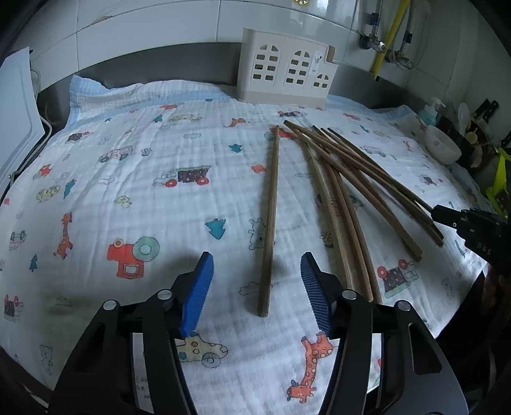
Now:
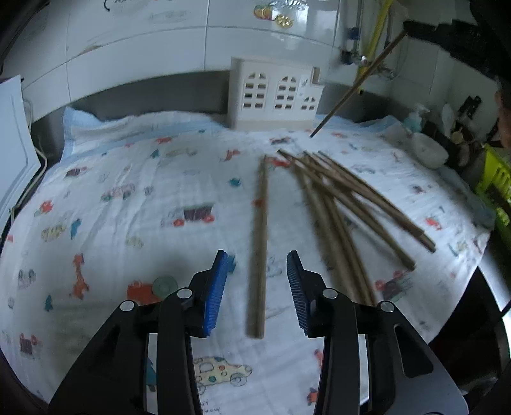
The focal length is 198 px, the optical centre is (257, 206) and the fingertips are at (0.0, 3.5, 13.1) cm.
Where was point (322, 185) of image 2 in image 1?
[329, 160]
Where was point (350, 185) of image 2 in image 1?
[358, 164]
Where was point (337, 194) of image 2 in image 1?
[344, 171]
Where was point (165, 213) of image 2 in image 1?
[159, 173]
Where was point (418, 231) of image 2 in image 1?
[426, 221]
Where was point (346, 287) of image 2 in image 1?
[346, 268]
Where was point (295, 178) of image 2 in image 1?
[301, 150]
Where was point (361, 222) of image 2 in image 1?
[367, 202]
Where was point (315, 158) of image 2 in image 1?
[323, 134]
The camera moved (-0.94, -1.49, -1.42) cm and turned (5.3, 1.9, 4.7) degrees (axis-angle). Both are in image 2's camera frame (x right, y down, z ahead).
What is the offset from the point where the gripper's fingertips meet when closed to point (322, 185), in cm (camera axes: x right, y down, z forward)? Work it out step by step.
Same point in image 1: (329, 160)
Lens distortion: too large to triangulate
Depth ~ 23.9 cm
Right of the camera ~ 8.2 cm
Down from the camera ~ -2.6 cm
From the fingertips = (right, down, depth) - fingertips = (8.2, -2.6, 23.9) - (0.0, 3.5, 13.1) = (8.2, -6.1, 10.8) cm
Is that point where the fingertips would close? no
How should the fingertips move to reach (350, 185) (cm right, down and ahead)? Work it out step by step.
Same point in image 1: (358, 164)
Lens distortion: too large to triangulate
Depth ~ 23.9 cm
Right of the camera ~ 12.2 cm
Down from the camera ~ -2.7 cm
From the fingertips = (right, down, depth) - fingertips = (12.2, -2.7, 23.9) - (0.0, 3.5, 13.1) = (12.2, -6.2, 10.8) cm
Is that point where the fingertips would close? no
